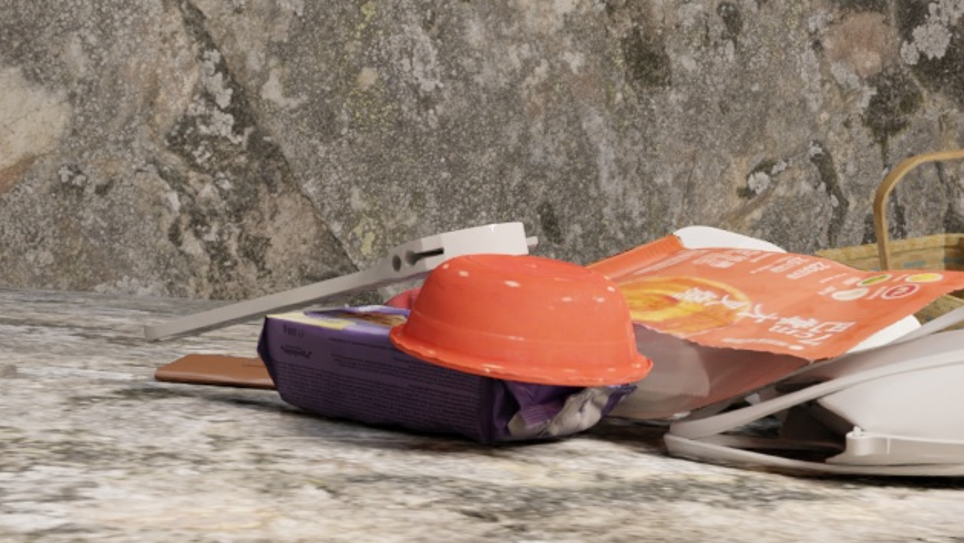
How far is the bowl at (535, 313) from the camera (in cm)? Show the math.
Opposite edges: (390, 333), (650, 364)
True span ~ 12.9 cm
Span in the image = sqrt((650 - 390)**2 + (364 - 333)**2) = 262 px
Focal length ~ 1410 px
Depth = focal length * true span / span in the image = 1410 * 12.9 / 262 = 69.4 cm
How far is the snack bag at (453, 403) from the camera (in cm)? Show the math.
Opposite edges: (257, 343), (618, 401)
True span ~ 20.2 cm
Span in the image = sqrt((618 - 257)**2 + (401 - 343)**2) = 366 px
Depth = focal length * true span / span in the image = 1410 * 20.2 / 366 = 77.8 cm
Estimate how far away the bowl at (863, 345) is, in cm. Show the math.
Opposite edges: (750, 403), (918, 319)
True span ~ 11.9 cm
Span in the image = sqrt((918 - 750)**2 + (403 - 319)**2) = 188 px
Depth = focal length * true span / span in the image = 1410 * 11.9 / 188 = 89.2 cm
